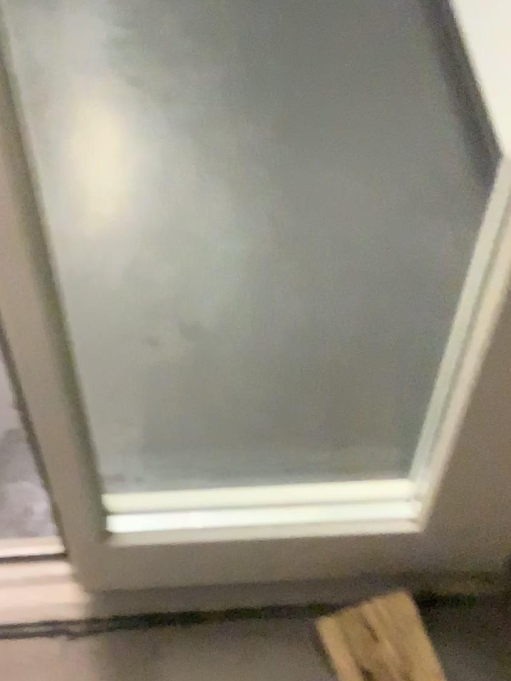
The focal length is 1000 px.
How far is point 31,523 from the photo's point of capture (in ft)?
4.39

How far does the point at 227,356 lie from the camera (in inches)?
58.2

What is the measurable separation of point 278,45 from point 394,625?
1201mm

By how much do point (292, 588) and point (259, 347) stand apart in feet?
1.32

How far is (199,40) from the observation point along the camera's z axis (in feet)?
6.35

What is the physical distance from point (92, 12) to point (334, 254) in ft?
2.45

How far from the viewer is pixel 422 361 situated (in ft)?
4.75

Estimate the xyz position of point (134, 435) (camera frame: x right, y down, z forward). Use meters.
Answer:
(-0.17, 0.13, 1.38)

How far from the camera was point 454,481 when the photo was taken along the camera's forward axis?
1.11 meters

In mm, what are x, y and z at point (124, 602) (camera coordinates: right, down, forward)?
(-161, 323, 1220)

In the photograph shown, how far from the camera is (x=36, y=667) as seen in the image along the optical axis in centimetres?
118

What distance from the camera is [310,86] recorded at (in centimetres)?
186

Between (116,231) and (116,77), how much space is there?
0.38 metres

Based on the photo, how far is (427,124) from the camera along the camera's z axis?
1.81 metres

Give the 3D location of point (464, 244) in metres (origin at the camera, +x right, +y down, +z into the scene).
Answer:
(0.34, -0.15, 1.62)

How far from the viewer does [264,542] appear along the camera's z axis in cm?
114
